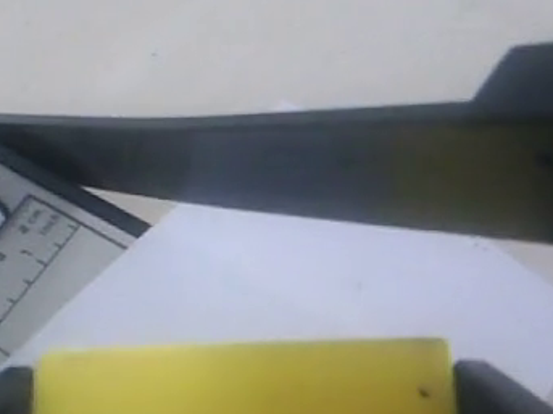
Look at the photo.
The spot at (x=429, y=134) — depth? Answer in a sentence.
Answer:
The depth of the spot at (x=429, y=134) is 0.112 metres.
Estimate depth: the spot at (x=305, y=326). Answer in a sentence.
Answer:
Seen from the camera, the spot at (x=305, y=326) lies at a depth of 0.207 metres.
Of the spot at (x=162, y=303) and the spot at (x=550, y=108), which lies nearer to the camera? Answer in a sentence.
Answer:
Measured from the camera, the closer of the spot at (x=162, y=303) and the spot at (x=550, y=108) is the spot at (x=550, y=108).
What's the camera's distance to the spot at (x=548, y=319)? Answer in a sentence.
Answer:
From the viewpoint of this photo, the spot at (x=548, y=319) is 0.222 metres away.
